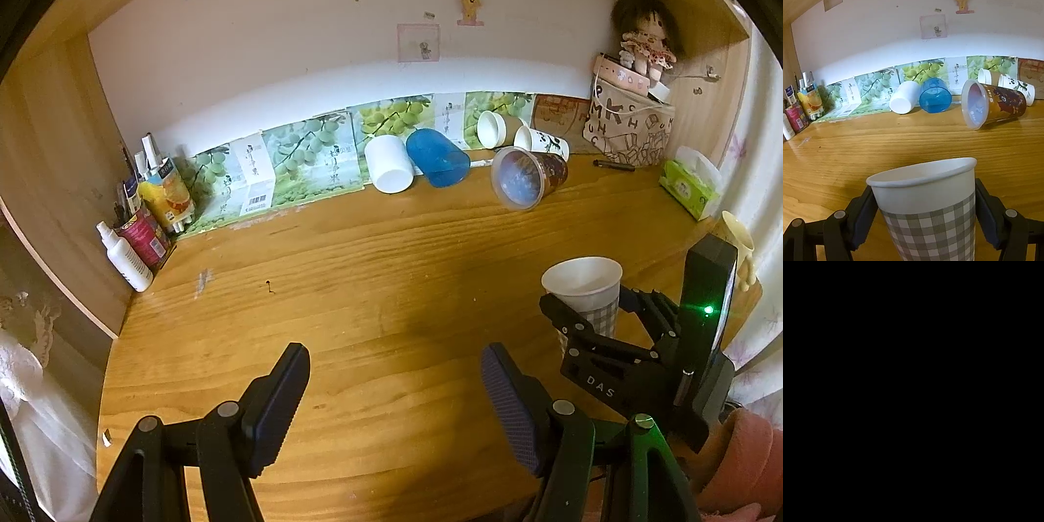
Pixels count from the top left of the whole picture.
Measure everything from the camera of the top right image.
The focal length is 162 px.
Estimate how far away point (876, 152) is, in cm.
27.4
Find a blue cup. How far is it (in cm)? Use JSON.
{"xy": [935, 99], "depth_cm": 34.6}
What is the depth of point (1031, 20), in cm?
29.3
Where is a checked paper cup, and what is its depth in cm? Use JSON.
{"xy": [927, 228], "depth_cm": 7.1}
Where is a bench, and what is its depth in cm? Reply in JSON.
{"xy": [1041, 163], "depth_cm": 18.7}
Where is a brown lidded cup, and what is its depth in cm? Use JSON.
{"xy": [994, 108], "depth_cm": 24.0}
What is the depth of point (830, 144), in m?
0.332
